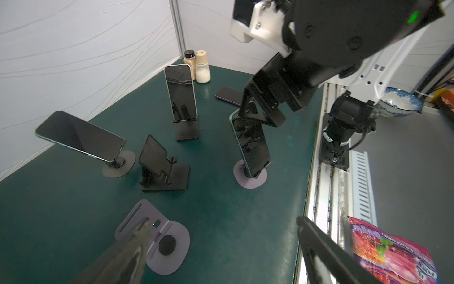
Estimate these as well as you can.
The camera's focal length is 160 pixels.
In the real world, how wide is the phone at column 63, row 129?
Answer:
Approx. 0.068 m
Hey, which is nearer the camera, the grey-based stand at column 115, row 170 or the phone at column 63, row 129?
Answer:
The phone
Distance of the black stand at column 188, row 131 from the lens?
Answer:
Approx. 0.507 m
